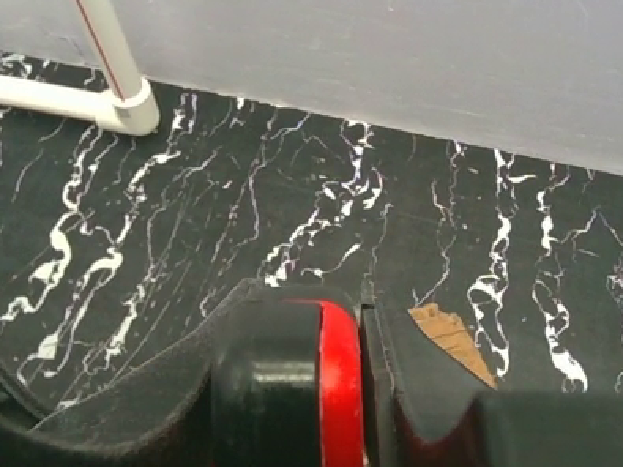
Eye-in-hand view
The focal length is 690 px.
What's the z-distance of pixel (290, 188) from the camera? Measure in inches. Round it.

22 in

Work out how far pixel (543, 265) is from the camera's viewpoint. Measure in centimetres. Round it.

51 cm

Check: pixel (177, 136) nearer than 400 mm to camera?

no

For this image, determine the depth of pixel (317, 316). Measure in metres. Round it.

0.10 m

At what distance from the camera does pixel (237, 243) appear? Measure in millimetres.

532 mm

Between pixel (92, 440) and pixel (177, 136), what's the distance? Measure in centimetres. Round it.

54 cm

